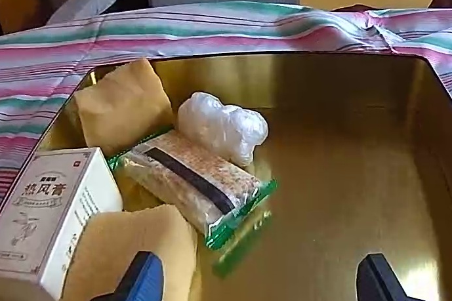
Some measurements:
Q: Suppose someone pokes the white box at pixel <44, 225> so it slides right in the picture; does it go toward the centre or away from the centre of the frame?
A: Toward the centre.
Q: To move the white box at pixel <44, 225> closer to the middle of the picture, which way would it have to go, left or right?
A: Right.
